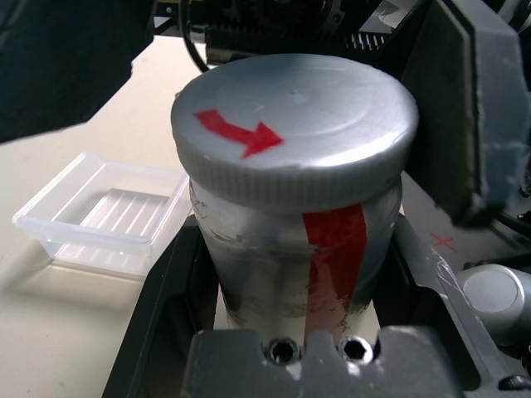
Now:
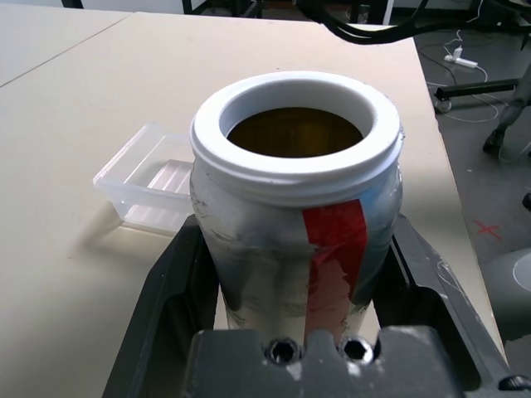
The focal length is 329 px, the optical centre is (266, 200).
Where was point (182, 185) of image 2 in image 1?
[124, 216]
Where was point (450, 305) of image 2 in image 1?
on the gripper
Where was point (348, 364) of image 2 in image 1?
on the gripper
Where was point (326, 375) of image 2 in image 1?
on the gripper
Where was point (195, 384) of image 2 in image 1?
on the gripper
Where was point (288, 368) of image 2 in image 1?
on the gripper
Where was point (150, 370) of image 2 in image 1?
on the gripper
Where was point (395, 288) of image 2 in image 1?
on the gripper
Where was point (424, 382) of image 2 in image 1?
on the gripper
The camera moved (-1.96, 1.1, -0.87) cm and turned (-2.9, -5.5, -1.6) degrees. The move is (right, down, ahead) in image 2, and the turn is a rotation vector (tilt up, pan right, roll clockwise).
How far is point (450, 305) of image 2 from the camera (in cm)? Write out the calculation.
Match in image 1: it moves with the camera, so can't triangulate
Depth by eye ≈ 7.1 cm
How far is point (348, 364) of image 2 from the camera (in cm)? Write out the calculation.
Match in image 1: it moves with the camera, so can't triangulate
Depth by eye ≈ 5.6 cm
